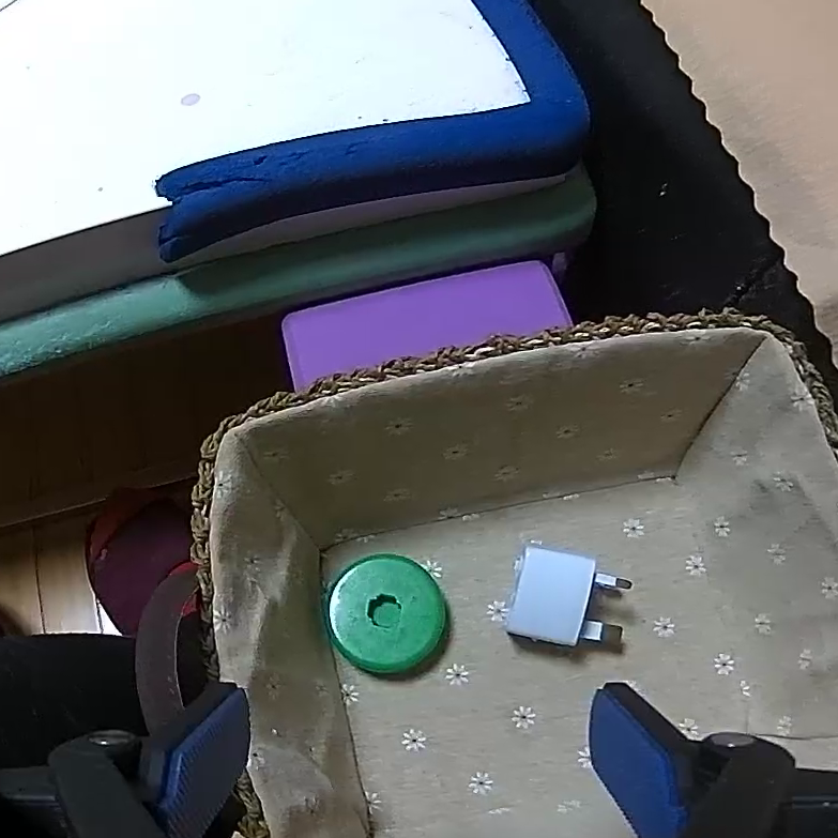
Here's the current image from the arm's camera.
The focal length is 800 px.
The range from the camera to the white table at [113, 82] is 36.7 centimetres.
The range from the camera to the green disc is 32.4 centimetres.
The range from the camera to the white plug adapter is 30.4 centimetres.
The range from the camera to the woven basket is 30.4 centimetres.
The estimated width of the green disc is 4.9 centimetres.
